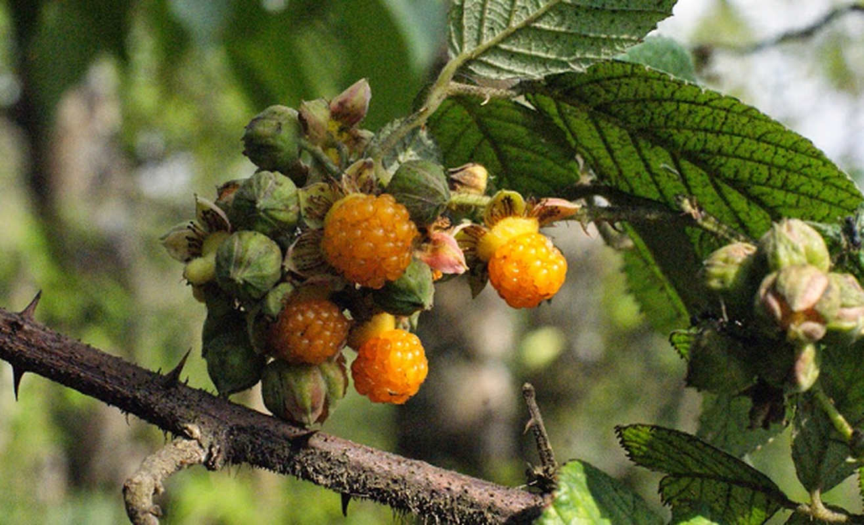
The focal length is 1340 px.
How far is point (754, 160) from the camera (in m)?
0.168
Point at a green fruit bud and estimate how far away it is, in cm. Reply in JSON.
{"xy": [232, 359], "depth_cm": 15.3}
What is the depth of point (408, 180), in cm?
15.2
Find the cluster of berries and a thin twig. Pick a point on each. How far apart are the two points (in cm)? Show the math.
Cluster of berries: pixel (345, 256), depth ≈ 14.9 cm
Thin twig: pixel (542, 443), depth ≈ 15.0 cm
Offset across the image ≈ 3.0 cm
Depth offset = 15.0 − 14.9 = 0.1 cm
Total distance = √(offset across the image² + depth offset²) = √(3.0² + 0.1²) = 3.0 cm
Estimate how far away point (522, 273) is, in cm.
15.7
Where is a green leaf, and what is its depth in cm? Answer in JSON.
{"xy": [505, 144], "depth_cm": 18.7}
